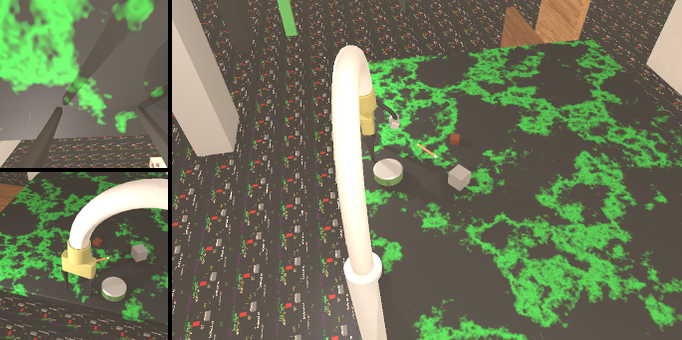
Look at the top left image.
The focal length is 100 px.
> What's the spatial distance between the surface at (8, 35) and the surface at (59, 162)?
1.905 m
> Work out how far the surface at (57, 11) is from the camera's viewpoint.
0.084 m
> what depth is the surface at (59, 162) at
1.541 m
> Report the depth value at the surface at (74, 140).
1.338 m
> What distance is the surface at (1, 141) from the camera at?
1.158 m
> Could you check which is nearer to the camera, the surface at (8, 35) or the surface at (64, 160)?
the surface at (8, 35)
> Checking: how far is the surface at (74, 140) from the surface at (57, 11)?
1.483 m
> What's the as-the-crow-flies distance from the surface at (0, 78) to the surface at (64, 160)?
1.799 m
